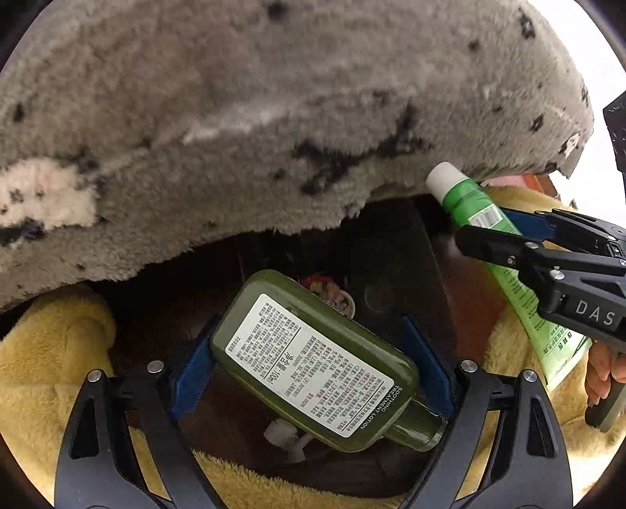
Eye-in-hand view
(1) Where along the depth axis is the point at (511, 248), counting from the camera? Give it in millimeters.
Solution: 90
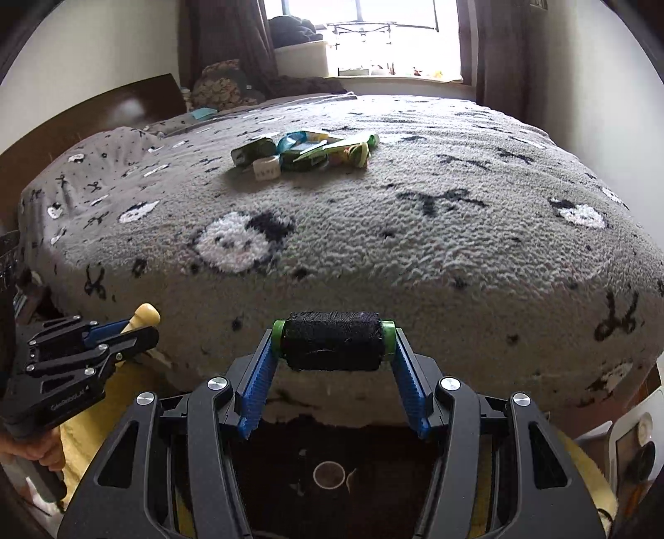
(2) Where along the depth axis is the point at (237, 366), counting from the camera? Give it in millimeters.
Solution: 84
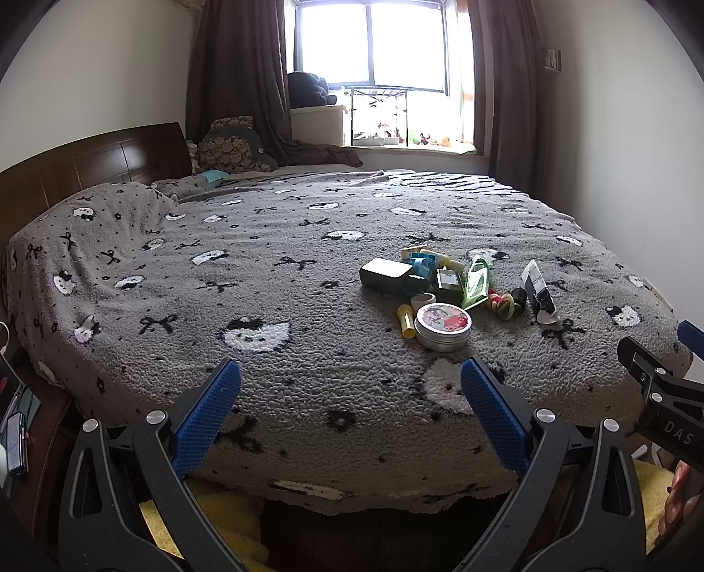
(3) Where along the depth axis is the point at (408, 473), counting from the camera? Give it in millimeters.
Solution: 228
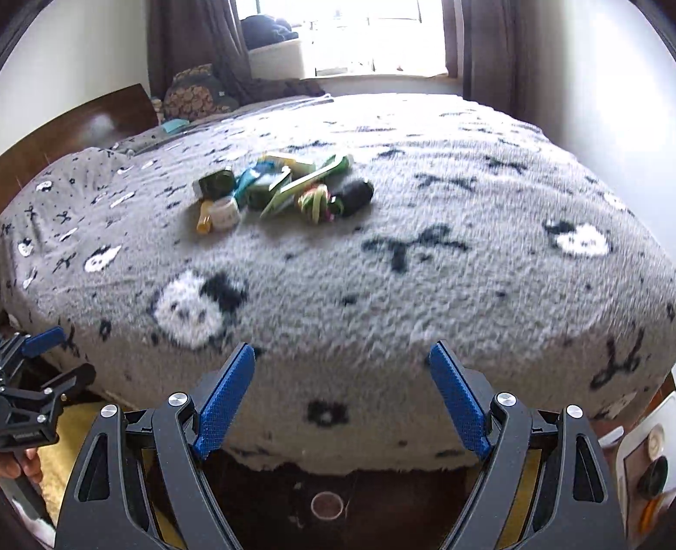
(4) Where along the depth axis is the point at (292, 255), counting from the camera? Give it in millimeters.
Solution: 214
